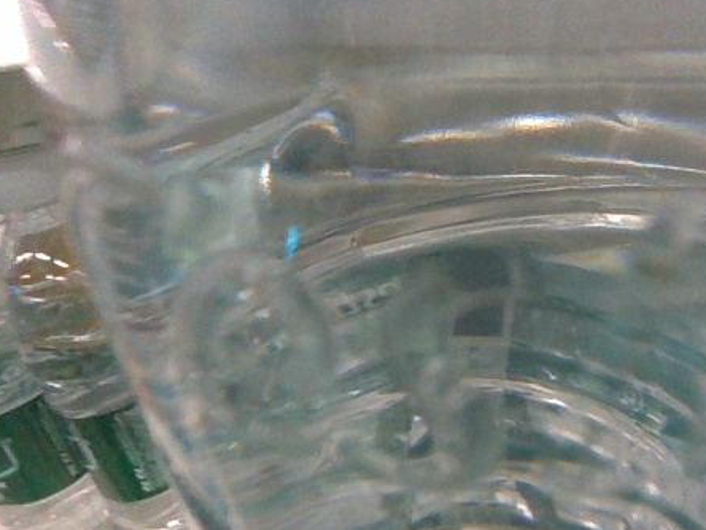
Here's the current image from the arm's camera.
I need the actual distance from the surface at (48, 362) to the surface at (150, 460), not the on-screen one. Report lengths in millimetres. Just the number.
68

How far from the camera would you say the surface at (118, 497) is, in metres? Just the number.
0.309

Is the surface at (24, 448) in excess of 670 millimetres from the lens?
No

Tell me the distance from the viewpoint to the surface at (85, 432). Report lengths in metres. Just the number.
0.292

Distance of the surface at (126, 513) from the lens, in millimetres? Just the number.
313

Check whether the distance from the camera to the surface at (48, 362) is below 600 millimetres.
Yes

